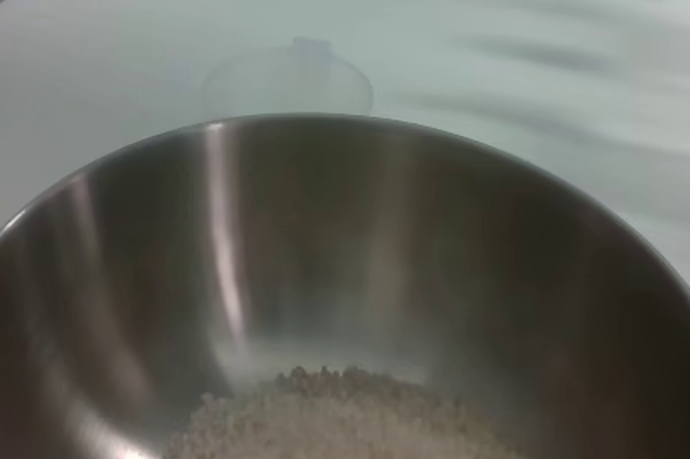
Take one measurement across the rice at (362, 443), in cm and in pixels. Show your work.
Actual span ≈ 11.7 cm
Endpoints: (168, 443), (501, 443)
Span in pixels = 501 - 168 = 333 px
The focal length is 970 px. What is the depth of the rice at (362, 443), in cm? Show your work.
Depth = focal length * actual span / span in pixels = 970 * 11.7 / 333 = 34.1 cm
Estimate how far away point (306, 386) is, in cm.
36.8
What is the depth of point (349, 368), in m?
0.374
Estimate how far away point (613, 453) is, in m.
0.314
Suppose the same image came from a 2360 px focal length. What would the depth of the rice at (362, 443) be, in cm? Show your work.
Depth = focal length * actual span / span in pixels = 2360 * 11.7 / 333 = 82.9 cm
